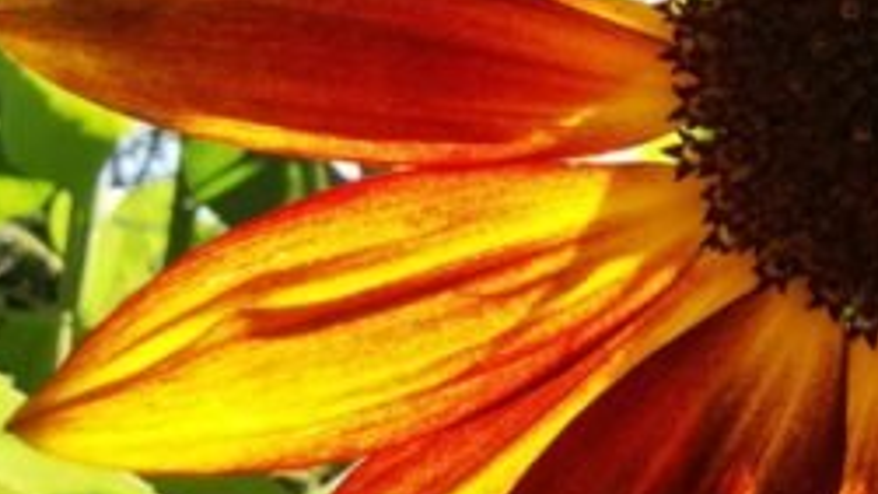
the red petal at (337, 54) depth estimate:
272 millimeters
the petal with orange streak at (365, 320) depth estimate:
272 millimeters
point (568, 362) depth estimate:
290 millimeters
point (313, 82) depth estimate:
271 millimeters
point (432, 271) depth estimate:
278 millimeters
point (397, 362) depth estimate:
272 millimeters
